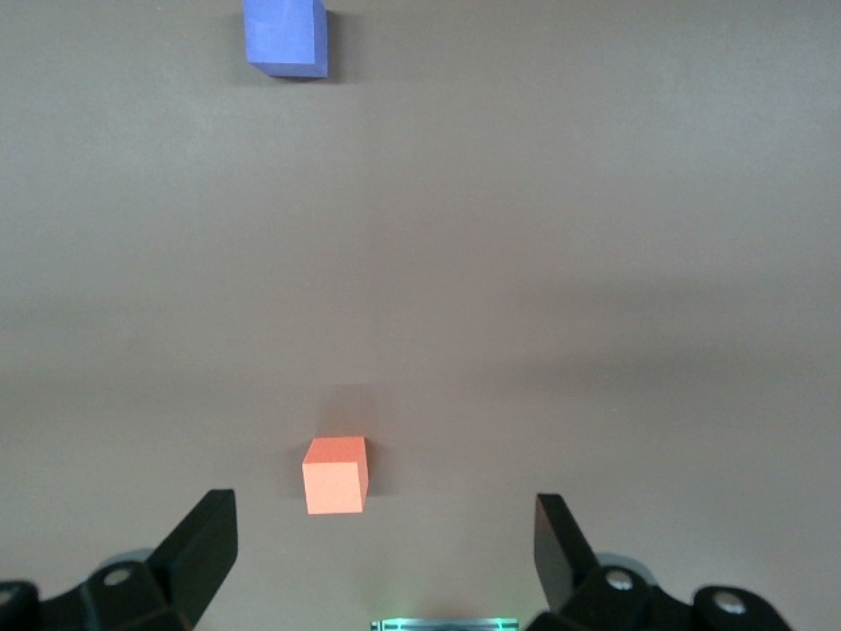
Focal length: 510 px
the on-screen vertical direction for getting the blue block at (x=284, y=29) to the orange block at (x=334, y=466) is down
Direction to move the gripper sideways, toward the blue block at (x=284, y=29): left.
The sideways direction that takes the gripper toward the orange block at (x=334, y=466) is left.
